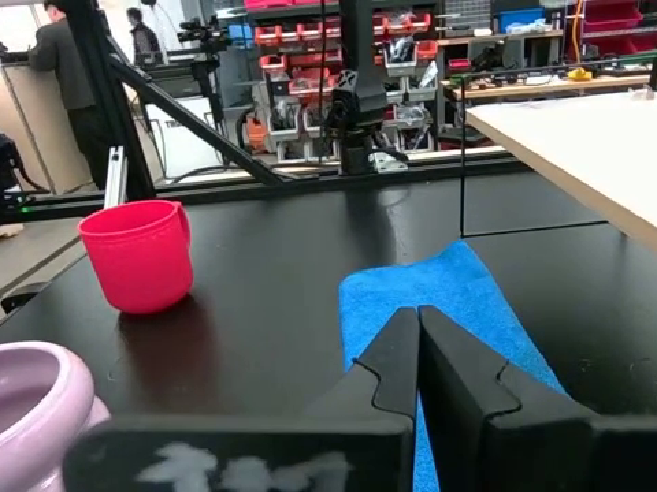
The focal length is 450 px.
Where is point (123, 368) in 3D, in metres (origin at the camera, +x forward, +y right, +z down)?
(0.374, -0.164, 0.099)

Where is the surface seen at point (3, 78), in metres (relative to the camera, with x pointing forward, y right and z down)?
(3.435, -2.338, -1.215)

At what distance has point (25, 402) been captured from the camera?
22.9 cm

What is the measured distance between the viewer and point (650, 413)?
25.2 centimetres

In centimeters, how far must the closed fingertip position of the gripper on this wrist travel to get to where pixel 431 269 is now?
34.5

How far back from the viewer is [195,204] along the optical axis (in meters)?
0.749

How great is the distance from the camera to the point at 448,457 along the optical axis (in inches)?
2.93

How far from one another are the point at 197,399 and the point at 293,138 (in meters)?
2.172

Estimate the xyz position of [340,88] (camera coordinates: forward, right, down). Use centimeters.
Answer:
(68.3, 2.0, -24.3)

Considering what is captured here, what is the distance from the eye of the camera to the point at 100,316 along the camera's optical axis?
455 millimetres

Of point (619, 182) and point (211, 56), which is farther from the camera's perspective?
point (211, 56)

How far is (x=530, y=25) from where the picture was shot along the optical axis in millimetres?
3342

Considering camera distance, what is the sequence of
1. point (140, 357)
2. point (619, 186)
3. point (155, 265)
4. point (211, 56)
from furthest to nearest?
point (211, 56) → point (155, 265) → point (140, 357) → point (619, 186)

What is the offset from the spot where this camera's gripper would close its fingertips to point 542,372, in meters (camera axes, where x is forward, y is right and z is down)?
(0.181, 0.125, 0.067)

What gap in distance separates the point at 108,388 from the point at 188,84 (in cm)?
346.9

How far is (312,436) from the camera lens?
3.5 centimetres

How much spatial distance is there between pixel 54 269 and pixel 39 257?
26.5 centimetres

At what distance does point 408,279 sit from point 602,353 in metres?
0.183

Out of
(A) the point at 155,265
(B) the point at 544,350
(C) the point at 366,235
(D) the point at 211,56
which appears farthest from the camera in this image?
(D) the point at 211,56

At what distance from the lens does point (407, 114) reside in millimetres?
2238

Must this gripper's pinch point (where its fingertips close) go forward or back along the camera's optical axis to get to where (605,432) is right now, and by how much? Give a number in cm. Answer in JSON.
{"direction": "back", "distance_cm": 7.5}

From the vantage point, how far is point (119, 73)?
2.200 ft

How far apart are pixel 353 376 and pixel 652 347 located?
1.100 feet

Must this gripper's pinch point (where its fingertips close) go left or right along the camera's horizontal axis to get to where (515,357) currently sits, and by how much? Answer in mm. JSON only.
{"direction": "right", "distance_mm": 113}

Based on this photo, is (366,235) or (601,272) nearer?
(601,272)

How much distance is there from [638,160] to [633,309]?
164mm

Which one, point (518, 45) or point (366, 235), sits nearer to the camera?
point (366, 235)
